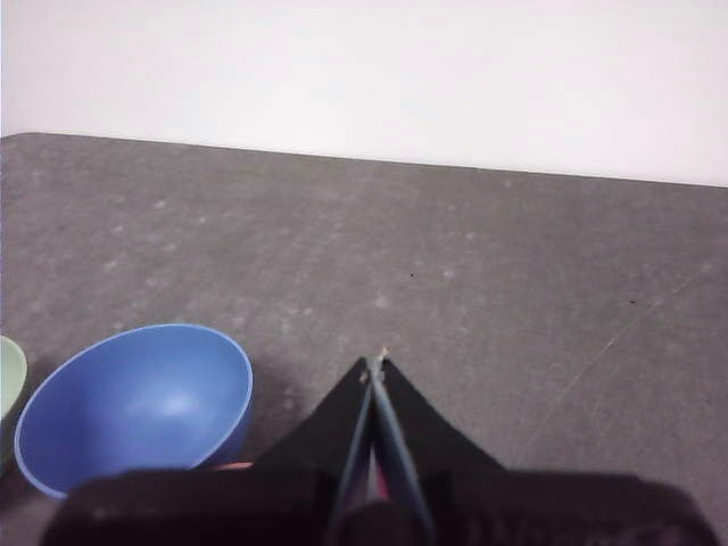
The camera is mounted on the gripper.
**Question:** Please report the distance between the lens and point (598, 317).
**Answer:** 50.6 centimetres

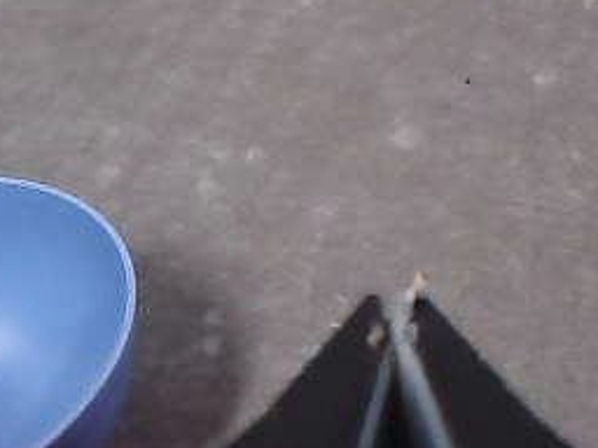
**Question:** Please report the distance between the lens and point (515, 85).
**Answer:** 54.9 centimetres

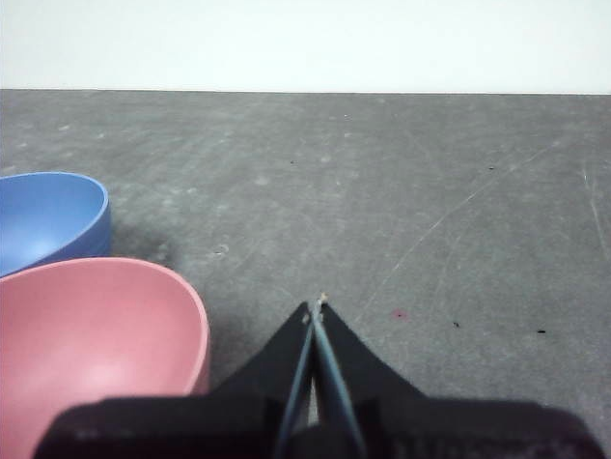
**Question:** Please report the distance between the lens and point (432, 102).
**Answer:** 68.5 centimetres

